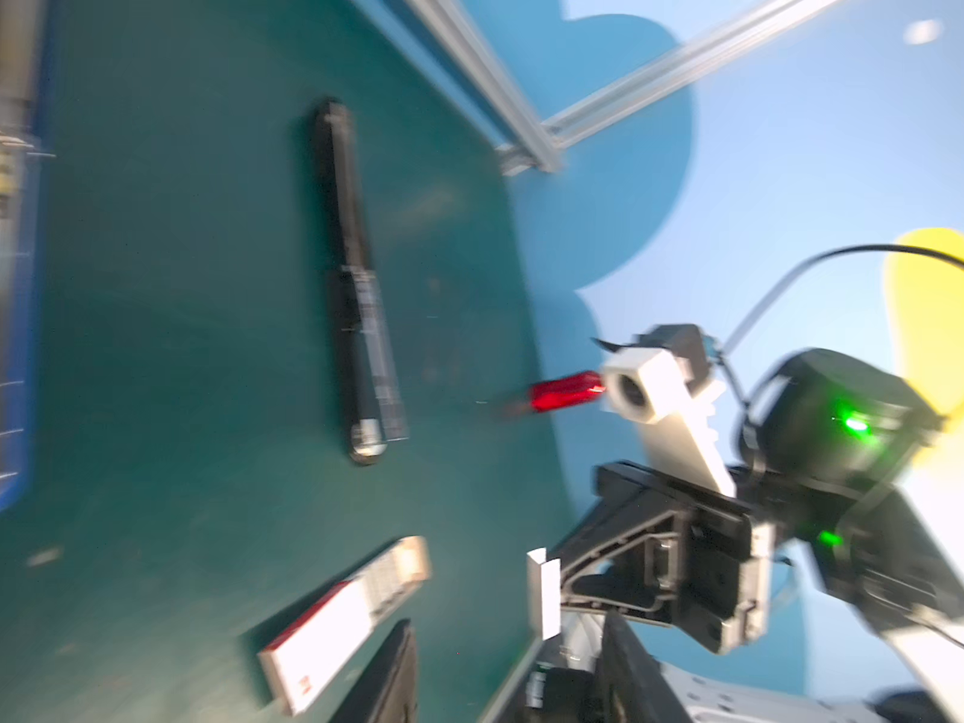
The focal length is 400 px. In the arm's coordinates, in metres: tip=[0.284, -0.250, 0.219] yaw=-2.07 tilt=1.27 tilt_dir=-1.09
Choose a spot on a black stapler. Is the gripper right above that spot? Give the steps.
Black stapler: pixel (355, 282)
Going straight down, the gripper lands at: (108, 615)
Gap right in the picture ≈ 0.068 m
Gap up in the picture ≈ 0.214 m
Picture right, in the arm's axes = (cos(yaw), sin(yaw)) = (cos(-2.07), sin(-2.07)) = (-0.479, -0.878)
Picture up, in the arm's axes = (-sin(yaw), cos(yaw)) = (0.878, -0.479)
Move = gap right · picture right + gap up · picture up = 0.068 · (-0.479, -0.878) + 0.214 · (0.878, -0.479) = (0.155, -0.162) m
New position = tip + move = (0.284, -0.250) + (0.155, -0.162) = (0.439, -0.412) m
Length of the move = √(0.155² + (-0.162)²) = 0.224 m
Lined up (within 0.02 m)? 0.224 ≥ 0.02, so no
